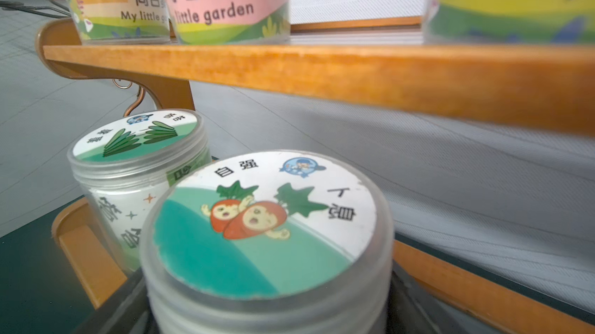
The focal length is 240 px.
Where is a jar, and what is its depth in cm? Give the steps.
Pixel: (267, 244)
Endpoints: (140, 250), (391, 250)
Apparent span = 391 - 140 = 251 px
Real span ≈ 7.7 cm
Depth = focal length * real span / apparent span = 240 * 7.7 / 251 = 7.4 cm
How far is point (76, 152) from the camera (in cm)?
14.6
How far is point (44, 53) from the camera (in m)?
0.172
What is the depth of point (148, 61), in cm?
10.2
